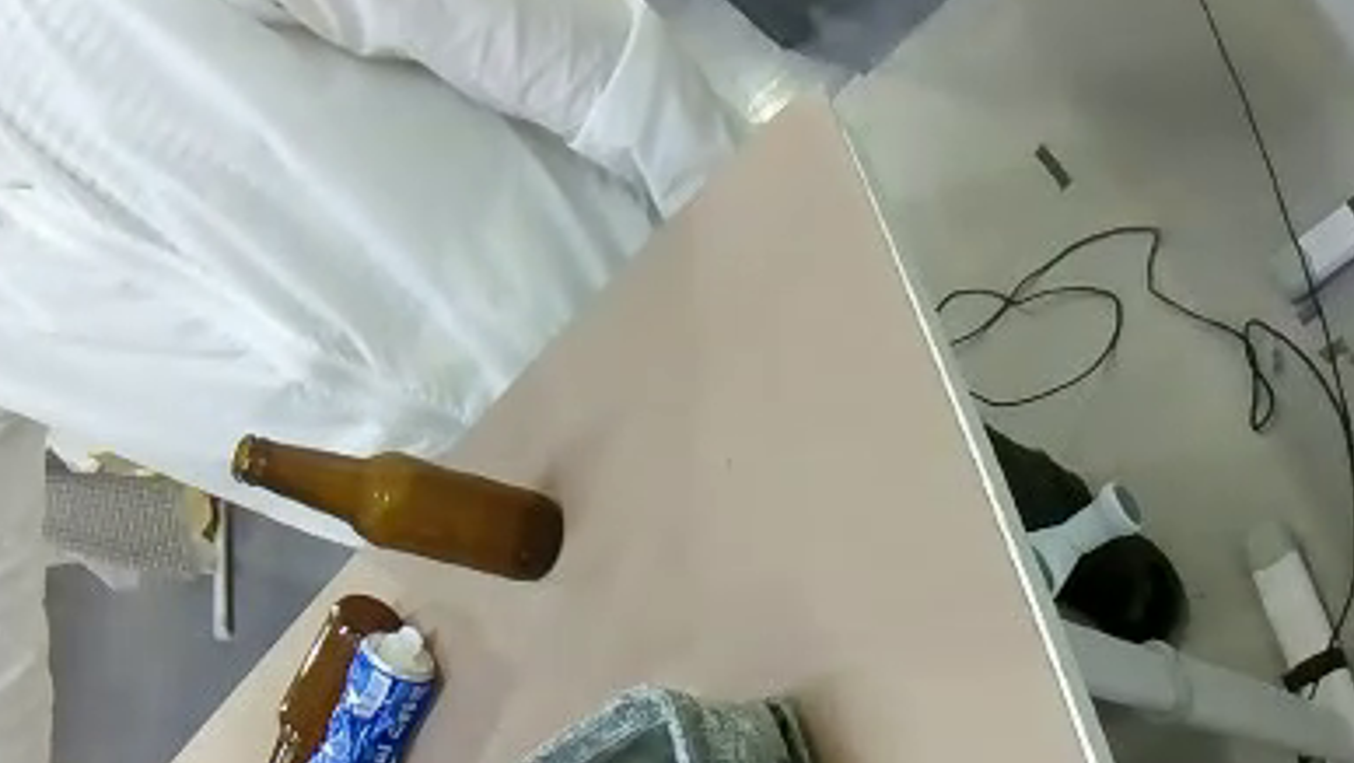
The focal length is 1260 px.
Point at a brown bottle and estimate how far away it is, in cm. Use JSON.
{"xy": [428, 512], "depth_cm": 67.4}
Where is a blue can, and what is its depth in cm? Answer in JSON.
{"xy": [390, 691], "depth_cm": 77.1}
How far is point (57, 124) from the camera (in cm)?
60.0
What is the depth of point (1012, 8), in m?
1.772
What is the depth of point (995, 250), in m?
1.709
